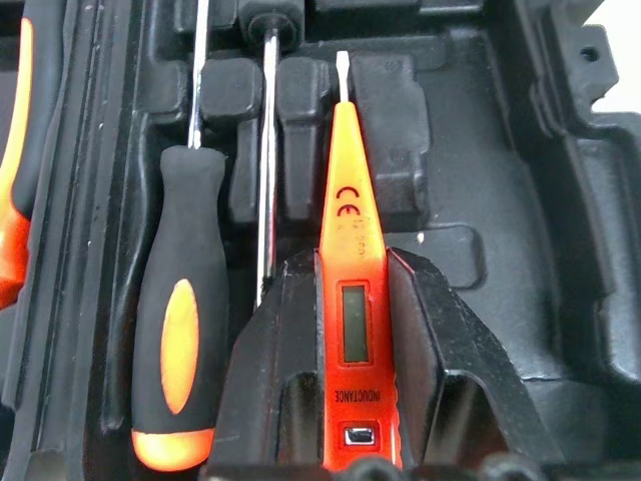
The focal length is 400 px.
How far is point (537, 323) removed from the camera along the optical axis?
0.355ft

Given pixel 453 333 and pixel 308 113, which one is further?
pixel 308 113

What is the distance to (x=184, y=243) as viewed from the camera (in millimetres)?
100

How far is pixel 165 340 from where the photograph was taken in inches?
3.61

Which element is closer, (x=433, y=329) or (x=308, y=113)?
(x=433, y=329)

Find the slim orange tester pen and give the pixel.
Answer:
(352,301)

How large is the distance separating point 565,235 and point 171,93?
0.391 feet

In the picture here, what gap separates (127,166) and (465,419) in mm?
101

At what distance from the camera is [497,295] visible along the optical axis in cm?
11.1

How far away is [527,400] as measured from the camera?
57mm

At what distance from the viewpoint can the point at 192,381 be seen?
9.1 centimetres

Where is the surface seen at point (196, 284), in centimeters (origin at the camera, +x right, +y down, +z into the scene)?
(-3.1, 1.0, 9.7)

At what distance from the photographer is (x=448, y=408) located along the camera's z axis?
6.1cm

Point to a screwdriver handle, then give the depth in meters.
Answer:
[179, 352], 0.091 meters

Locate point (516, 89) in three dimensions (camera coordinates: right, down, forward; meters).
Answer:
(0.060, -0.047, 0.120)

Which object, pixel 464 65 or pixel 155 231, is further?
pixel 464 65

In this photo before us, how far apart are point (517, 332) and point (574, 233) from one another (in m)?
0.03

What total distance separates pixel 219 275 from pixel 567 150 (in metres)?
0.10

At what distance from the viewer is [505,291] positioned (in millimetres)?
112
